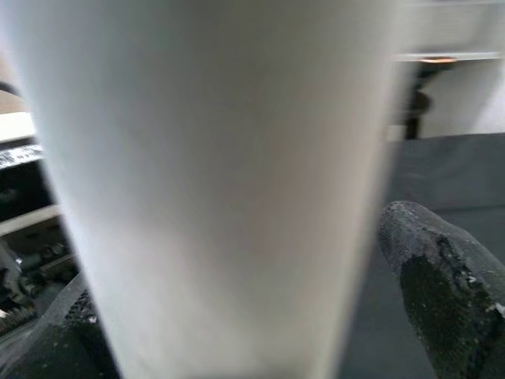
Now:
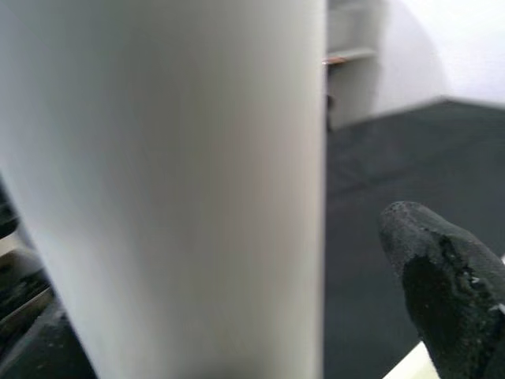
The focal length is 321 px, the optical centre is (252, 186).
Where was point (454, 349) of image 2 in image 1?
on the gripper
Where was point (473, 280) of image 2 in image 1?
on the gripper
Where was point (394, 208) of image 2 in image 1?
on the gripper
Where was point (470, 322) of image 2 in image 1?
on the gripper
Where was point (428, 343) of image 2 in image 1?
on the gripper
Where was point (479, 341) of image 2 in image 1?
on the gripper
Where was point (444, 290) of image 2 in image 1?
on the gripper
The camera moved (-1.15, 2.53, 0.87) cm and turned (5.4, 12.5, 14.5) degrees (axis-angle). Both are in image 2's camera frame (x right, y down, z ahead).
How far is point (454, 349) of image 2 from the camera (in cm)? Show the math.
Same point in image 1: it moves with the camera, so can't triangulate
Depth ≈ 6.1 cm
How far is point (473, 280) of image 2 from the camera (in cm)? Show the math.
Same point in image 1: it moves with the camera, so can't triangulate
Depth ≈ 5.9 cm
